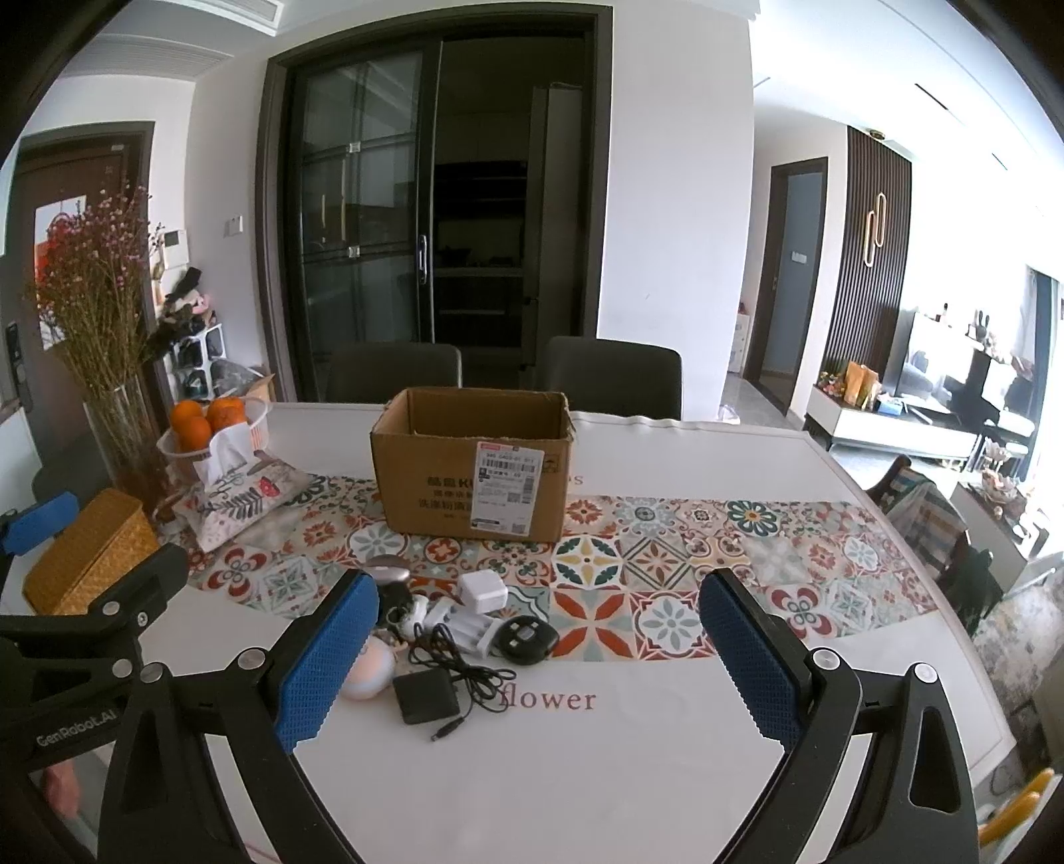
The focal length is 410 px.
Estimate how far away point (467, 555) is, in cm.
50.3
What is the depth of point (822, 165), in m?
1.88
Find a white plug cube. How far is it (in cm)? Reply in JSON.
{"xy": [482, 589], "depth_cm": 41.3}
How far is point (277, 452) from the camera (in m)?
0.70
